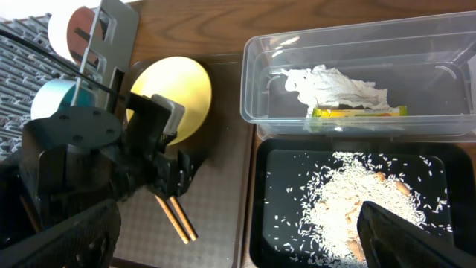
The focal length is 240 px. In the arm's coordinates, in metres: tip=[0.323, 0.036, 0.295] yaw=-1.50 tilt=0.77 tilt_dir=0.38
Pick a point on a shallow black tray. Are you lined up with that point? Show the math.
Shallow black tray: pixel (448, 157)
Where the gripper would land if lowered straight down: (293, 210)
Gap right in the image ≈ 0.212 m
Gap up in the image ≈ 0.070 m
Image right, in the arm's axes = (cos(yaw), sin(yaw)) = (cos(-1.50), sin(-1.50)) = (0.071, -0.997)
Image up, in the arm's axes = (-sin(yaw), cos(yaw)) = (0.997, 0.071)
Move = gap right × image right + gap up × image up = 0.212 × (0.071, -0.997) + 0.070 × (0.997, 0.071) = (0.085, -0.206) m
New position = tip + move = (0.323, 0.036) + (0.085, -0.206) = (0.408, -0.170) m
Length of the move = √(0.085² + (-0.206)²) = 0.223 m
Lined up (within 0.02 m)? 0.223 ≥ 0.02, so no
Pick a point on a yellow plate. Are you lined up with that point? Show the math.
Yellow plate: pixel (174, 78)
Where the gripper would land if lowered straight down: (293, 210)
Gap right in the image ≈ -0.220 m
Gap up in the image ≈ 0.256 m
Image right, in the arm's axes = (cos(yaw), sin(yaw)) = (cos(-1.50), sin(-1.50)) = (0.071, -0.997)
Image up, in the arm's axes = (-sin(yaw), cos(yaw)) = (0.997, 0.071)
Move = gap right × image right + gap up × image up = -0.220 × (0.071, -0.997) + 0.256 × (0.997, 0.071) = (0.240, 0.238) m
New position = tip + move = (0.323, 0.036) + (0.240, 0.238) = (0.563, 0.274) m
Length of the move = √(0.240² + 0.238²) = 0.338 m
Lined up (within 0.02 m)? 0.338 ≥ 0.02, so no
